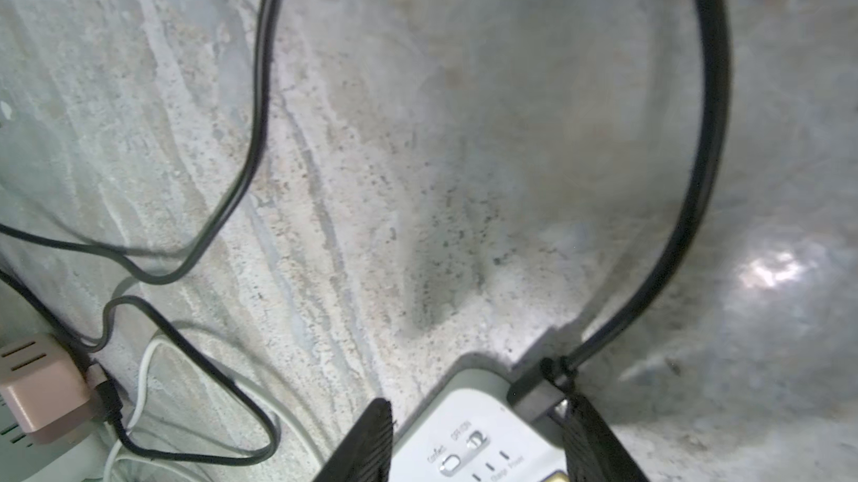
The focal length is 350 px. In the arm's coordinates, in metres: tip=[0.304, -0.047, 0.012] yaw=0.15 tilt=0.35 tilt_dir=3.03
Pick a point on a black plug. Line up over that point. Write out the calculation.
Black plug: pixel (533, 394)
Spot straight below the gripper: (479, 400)
Gap right in the picture ≈ 0.014 m
Gap up in the picture ≈ 0.009 m
Picture right, in the arm's axes = (cos(yaw), sin(yaw)) = (cos(0.15), sin(0.15)) = (0.989, 0.149)
Picture up, in the arm's axes = (-sin(yaw), cos(yaw)) = (-0.149, 0.989)
Move = gap right * picture right + gap up * picture up = 0.014 * (0.989, 0.149) + 0.009 * (-0.149, 0.989) = (0.013, 0.011) m
Target = tip + move = (0.304, -0.047) + (0.013, 0.011) = (0.317, -0.036) m
Distance to move = sqrt(0.013^2 + 0.011^2) = 0.017 m
Lined up already (within 0.02 m)? 0.017 < 0.02, so yes
